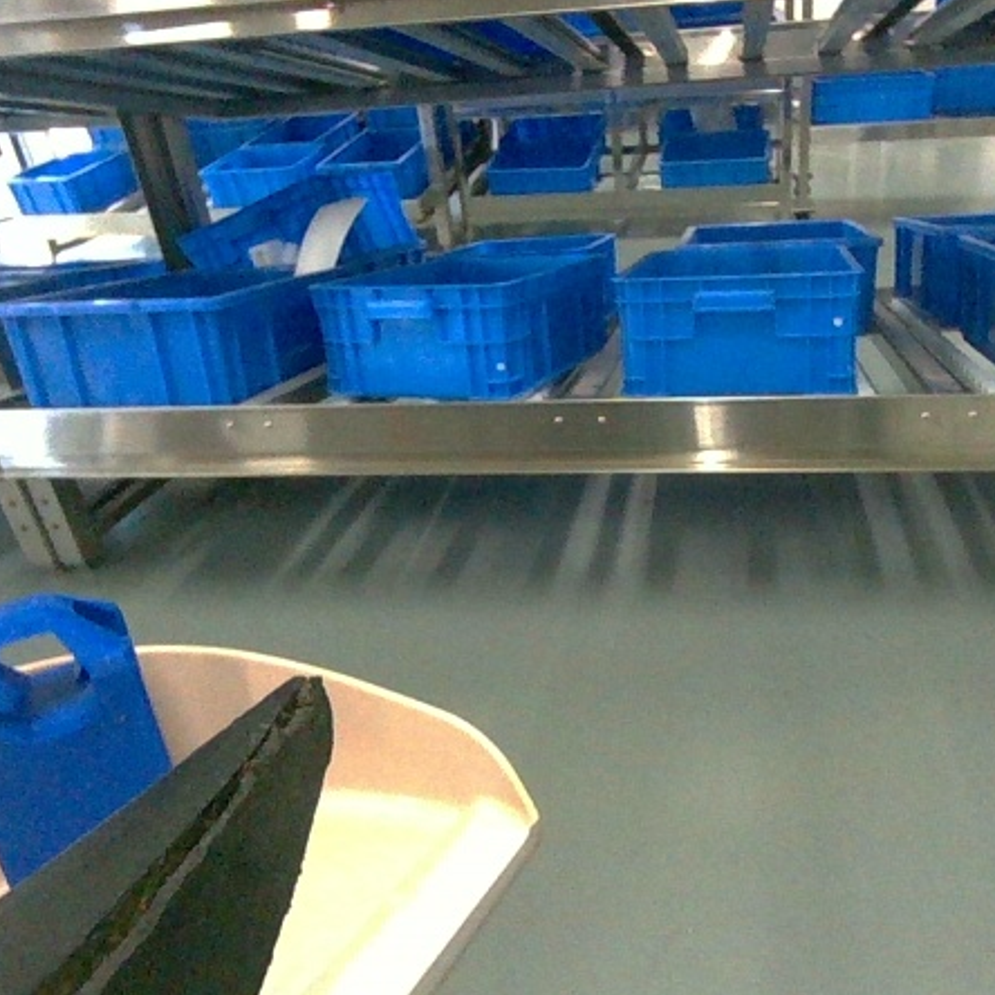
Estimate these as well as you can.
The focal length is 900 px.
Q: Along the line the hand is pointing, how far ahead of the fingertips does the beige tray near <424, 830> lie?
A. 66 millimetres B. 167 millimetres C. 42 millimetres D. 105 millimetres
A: D. 105 millimetres
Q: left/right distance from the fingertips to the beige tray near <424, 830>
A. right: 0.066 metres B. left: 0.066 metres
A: B. left: 0.066 metres
